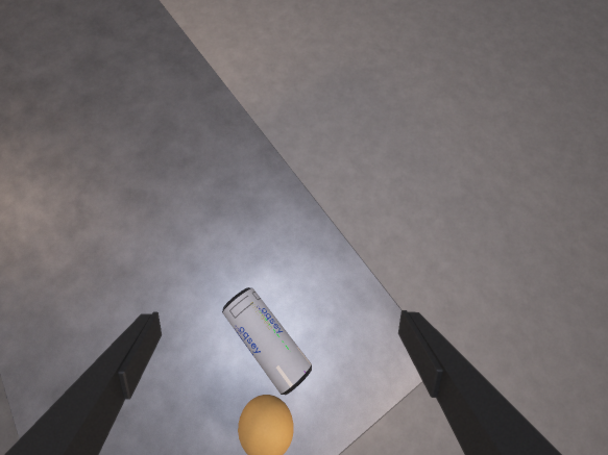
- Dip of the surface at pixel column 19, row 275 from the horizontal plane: 0°
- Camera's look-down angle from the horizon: 70°
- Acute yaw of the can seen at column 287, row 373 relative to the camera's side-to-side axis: 49°
